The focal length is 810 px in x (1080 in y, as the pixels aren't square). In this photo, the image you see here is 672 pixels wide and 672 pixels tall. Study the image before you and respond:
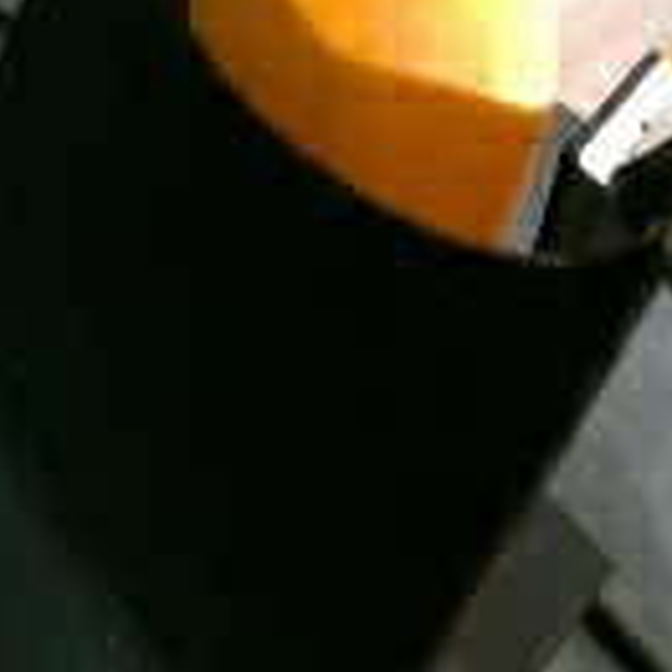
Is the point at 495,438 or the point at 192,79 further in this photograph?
the point at 192,79

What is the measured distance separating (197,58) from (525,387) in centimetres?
6.6

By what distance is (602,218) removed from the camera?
108 mm

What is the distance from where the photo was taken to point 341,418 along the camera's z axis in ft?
0.360

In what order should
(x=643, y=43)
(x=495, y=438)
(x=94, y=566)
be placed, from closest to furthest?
(x=495, y=438) < (x=94, y=566) < (x=643, y=43)

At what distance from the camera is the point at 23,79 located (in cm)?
14.9

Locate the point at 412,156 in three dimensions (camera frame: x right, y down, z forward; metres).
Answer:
(0.011, -0.019, 0.115)

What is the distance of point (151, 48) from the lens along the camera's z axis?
5.25 inches

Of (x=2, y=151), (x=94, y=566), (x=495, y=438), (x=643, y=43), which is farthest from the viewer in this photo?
(x=643, y=43)

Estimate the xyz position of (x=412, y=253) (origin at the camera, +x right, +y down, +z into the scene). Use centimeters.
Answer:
(1.0, -0.8, 10.7)

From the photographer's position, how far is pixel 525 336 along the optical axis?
9.9cm

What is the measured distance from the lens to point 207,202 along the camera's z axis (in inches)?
4.89

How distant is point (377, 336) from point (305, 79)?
30mm

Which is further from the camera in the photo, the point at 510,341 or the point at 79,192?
the point at 79,192

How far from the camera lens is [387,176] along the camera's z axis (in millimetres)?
117

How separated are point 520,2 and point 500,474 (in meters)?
0.057

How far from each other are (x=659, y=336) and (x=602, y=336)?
0.306m

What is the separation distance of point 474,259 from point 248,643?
0.050m

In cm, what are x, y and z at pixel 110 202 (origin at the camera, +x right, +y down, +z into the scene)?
(-3.8, -1.7, 13.5)

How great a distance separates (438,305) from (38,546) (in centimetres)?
6.4

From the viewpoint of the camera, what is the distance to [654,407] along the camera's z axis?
1.164 feet

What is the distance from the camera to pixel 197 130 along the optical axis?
4.97 inches
